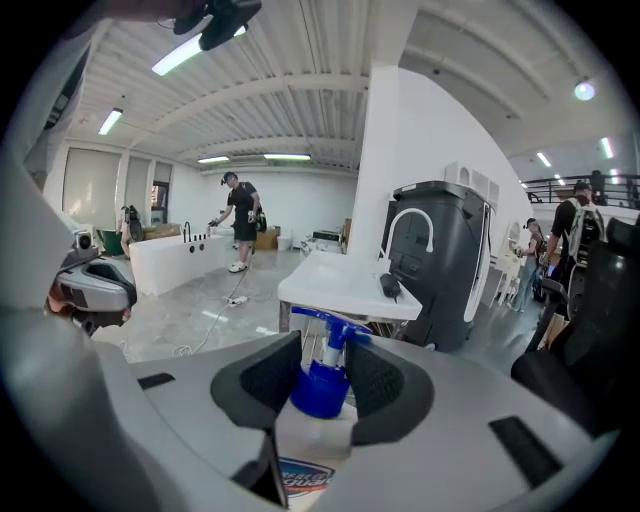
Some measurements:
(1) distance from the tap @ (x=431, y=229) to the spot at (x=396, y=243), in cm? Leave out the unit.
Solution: 40.2
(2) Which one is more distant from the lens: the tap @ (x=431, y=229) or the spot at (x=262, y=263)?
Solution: spot at (x=262, y=263)
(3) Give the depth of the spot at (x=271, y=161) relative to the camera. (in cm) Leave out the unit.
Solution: 445.7
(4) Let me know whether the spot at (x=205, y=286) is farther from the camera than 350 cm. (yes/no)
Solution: No.
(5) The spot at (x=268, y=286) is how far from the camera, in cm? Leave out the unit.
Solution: 235.3
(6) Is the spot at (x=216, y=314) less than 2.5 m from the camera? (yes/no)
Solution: Yes.
